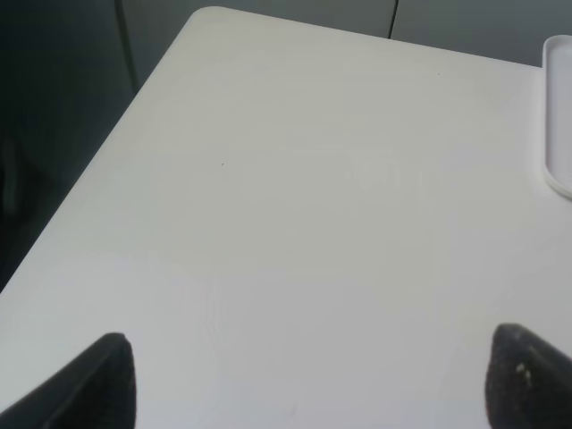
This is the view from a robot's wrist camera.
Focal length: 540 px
Measured in 3D, the distance from the spot at [3, 76] to the spot at [55, 321] is 77 centimetres.
Measured in 3D, the distance from the spot at [172, 151] to the spot at [477, 109] is 31 centimetres.
Measured in 3D, the distance from the spot at [77, 130] to the spot at [107, 345] is 104 centimetres.
